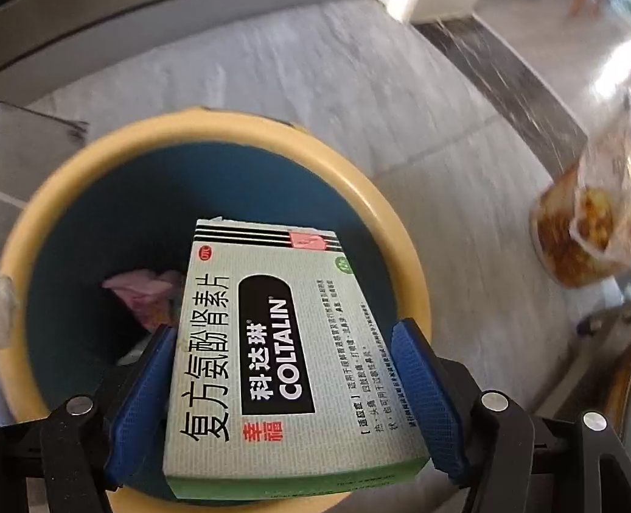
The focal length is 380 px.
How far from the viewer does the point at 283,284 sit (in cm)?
13.9

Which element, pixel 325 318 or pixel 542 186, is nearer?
pixel 325 318

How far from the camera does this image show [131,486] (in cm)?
15.2

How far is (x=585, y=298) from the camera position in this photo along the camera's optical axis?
22.09 inches

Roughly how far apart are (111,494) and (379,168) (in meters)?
0.534

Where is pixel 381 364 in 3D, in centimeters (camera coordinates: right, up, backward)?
(2.1, -3.4, -11.4)

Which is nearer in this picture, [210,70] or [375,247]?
[375,247]

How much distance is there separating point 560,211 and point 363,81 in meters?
0.412

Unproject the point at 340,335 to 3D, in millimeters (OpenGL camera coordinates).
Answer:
(8, -26, -121)

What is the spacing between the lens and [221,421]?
0.283 ft

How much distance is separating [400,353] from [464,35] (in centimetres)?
95.2

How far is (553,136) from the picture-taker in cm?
70.0

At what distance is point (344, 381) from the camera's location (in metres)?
0.105

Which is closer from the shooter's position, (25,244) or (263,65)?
(25,244)

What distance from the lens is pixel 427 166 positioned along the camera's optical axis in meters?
0.585

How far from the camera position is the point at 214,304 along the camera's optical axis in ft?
0.400

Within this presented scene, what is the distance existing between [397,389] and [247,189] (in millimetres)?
206
